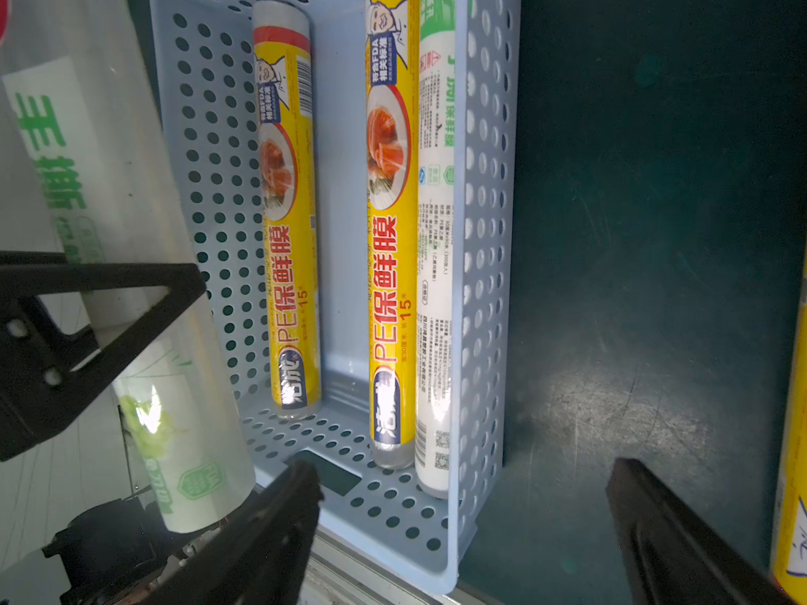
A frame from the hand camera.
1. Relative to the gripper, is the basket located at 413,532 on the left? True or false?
true
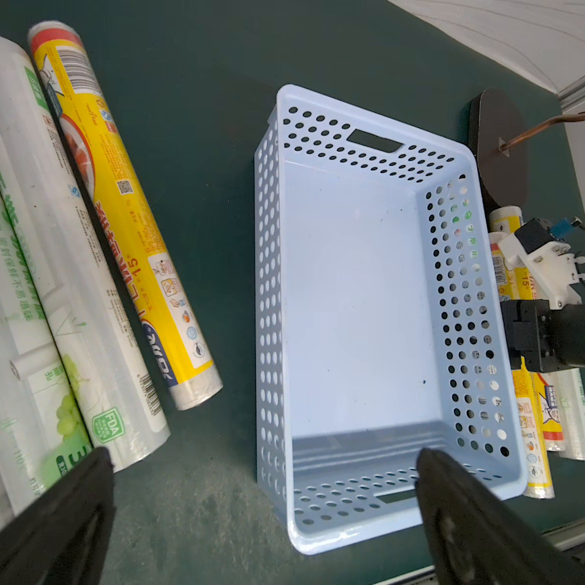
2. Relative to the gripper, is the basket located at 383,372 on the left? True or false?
false
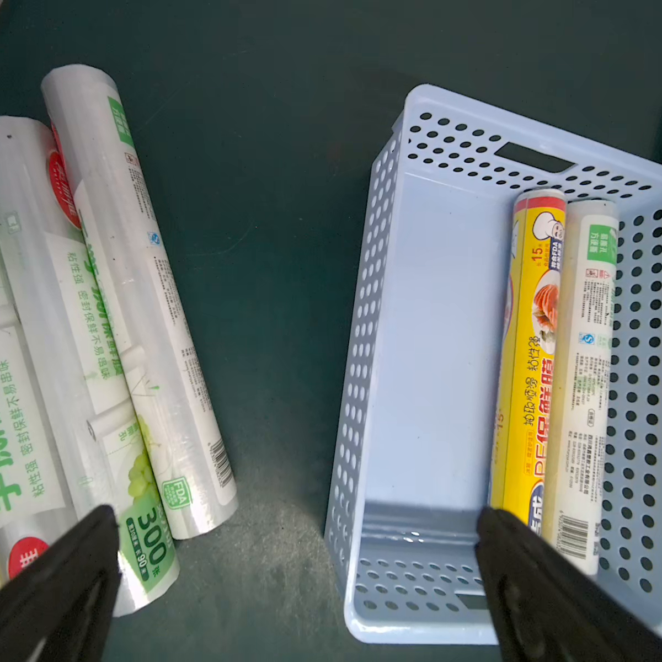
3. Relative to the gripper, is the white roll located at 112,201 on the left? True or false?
true
